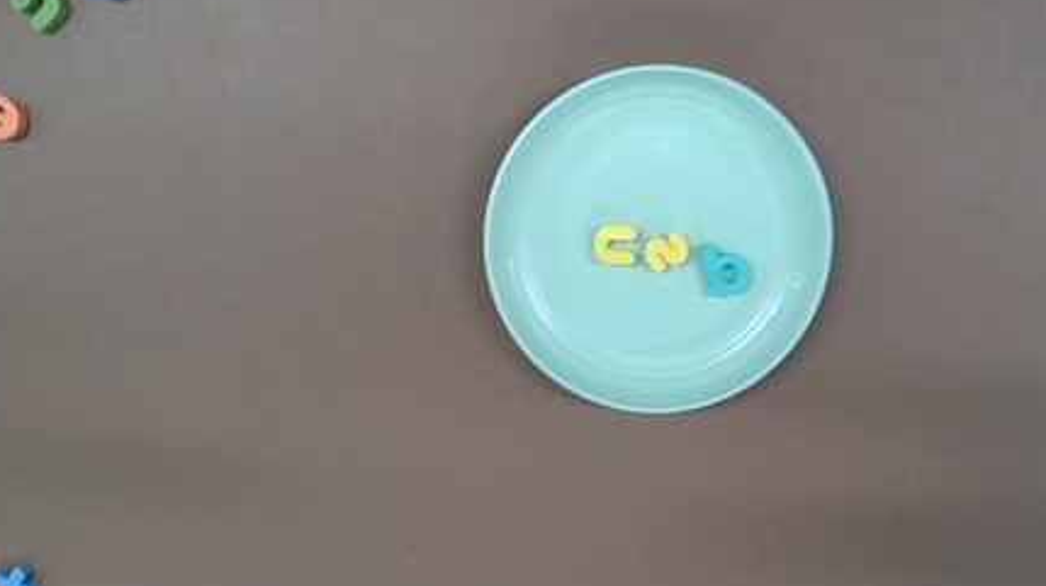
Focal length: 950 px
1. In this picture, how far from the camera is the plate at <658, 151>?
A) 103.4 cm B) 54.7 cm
B
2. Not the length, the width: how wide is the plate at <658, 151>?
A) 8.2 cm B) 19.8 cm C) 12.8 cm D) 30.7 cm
B
